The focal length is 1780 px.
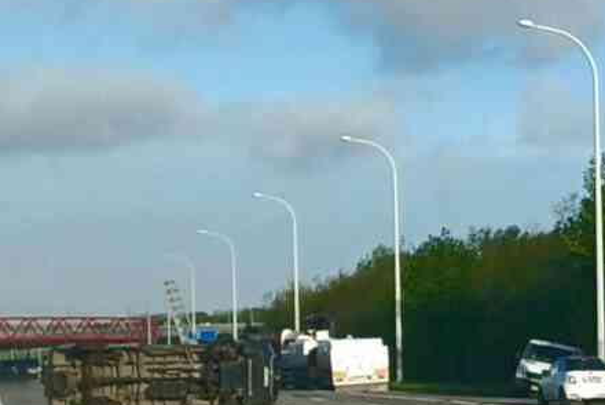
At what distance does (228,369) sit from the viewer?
4266cm

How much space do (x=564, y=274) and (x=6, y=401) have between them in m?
22.7

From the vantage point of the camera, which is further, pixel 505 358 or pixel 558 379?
pixel 505 358

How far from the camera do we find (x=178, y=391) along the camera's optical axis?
140 feet

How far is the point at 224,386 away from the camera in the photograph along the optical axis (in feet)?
140

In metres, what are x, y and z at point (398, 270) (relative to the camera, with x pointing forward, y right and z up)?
(75.36, 4.04, -2.88)

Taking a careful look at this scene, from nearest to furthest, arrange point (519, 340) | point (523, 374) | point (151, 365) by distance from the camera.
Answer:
point (151, 365)
point (523, 374)
point (519, 340)

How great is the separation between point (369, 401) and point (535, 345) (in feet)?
32.4

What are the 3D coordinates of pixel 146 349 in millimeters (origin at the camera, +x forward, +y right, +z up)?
(42339, -3698, -3470)

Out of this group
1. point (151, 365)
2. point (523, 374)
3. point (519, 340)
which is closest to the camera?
point (151, 365)

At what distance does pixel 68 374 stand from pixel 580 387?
46.3 feet

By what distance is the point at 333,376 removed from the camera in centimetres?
7400

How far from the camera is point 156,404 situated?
43.3 meters

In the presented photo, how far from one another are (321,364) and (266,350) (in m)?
33.1

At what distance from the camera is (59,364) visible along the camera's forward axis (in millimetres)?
42340

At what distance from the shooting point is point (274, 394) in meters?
44.3

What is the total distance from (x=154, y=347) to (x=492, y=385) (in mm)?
32961

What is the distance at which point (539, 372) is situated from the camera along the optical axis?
59.5 metres

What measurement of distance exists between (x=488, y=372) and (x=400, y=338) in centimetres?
577

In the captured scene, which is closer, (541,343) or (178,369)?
(178,369)

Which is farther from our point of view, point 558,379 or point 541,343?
point 541,343

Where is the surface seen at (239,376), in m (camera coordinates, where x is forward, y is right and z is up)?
(42.88, -1.50, -4.18)

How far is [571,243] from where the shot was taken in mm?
63639
